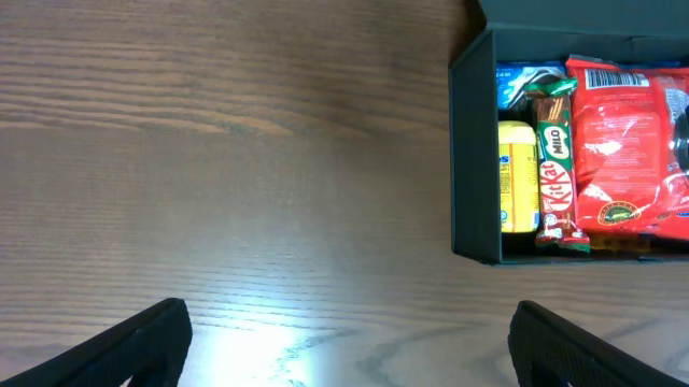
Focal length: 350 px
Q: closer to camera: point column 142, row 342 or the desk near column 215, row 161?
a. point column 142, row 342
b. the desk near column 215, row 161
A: a.
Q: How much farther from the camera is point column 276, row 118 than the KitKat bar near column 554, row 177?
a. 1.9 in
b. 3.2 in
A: a.
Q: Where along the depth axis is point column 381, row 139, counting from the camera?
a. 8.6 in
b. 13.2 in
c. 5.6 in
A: b.
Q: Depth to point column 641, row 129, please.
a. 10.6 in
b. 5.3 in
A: a.
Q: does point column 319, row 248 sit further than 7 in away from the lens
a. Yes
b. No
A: a.
